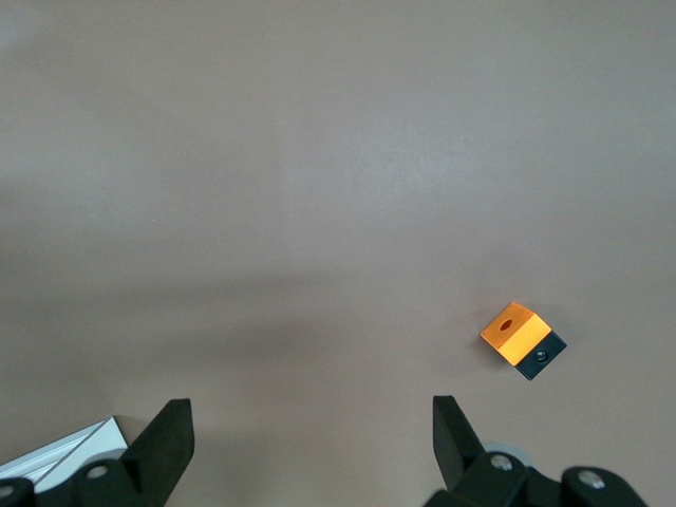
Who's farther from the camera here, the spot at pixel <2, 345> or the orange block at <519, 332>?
The spot at pixel <2, 345>
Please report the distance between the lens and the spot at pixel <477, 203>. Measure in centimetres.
59.4 cm
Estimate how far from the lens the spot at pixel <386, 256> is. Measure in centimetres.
60.6 cm
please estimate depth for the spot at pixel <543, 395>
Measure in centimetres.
62.9 cm
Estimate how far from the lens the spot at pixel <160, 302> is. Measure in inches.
24.4 in
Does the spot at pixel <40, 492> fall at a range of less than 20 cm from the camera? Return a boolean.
True
